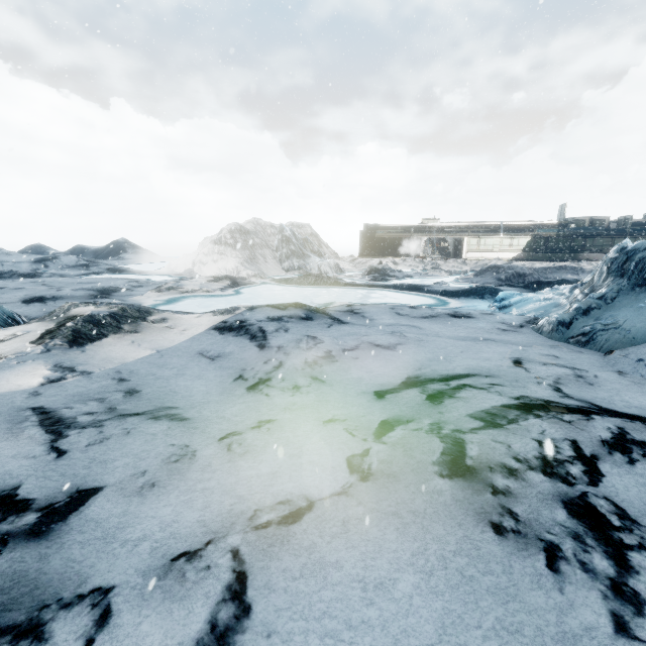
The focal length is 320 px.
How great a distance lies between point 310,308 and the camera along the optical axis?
1323 centimetres

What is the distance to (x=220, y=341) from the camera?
32.9ft

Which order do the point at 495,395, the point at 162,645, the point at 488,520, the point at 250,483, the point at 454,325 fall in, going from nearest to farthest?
the point at 162,645
the point at 488,520
the point at 250,483
the point at 495,395
the point at 454,325

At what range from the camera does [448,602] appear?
9.15 ft

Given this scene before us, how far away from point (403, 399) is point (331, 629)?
162 inches

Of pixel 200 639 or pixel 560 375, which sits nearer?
pixel 200 639

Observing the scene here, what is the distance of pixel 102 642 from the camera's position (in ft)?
7.89

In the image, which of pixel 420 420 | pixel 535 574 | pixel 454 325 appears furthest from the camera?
pixel 454 325

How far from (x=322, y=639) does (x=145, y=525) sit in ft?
7.05

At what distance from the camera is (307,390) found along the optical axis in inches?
271

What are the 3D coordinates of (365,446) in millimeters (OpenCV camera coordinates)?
(633, 1826, 4770)

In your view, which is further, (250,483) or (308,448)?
(308,448)

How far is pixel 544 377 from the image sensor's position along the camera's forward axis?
729 centimetres

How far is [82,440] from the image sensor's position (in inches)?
190

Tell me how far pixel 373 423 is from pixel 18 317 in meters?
12.3

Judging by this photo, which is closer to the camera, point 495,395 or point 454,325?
point 495,395

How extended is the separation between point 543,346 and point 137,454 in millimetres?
10983

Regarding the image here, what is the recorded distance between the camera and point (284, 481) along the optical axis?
4125mm

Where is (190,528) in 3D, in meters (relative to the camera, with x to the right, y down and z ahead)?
(-1.42, 2.20, 3.46)

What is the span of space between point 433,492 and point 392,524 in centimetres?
70

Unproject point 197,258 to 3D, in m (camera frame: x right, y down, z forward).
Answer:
(-11.91, -6.07, 30.61)

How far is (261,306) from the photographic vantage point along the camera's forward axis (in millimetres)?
12930

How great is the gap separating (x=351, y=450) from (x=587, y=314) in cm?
1026
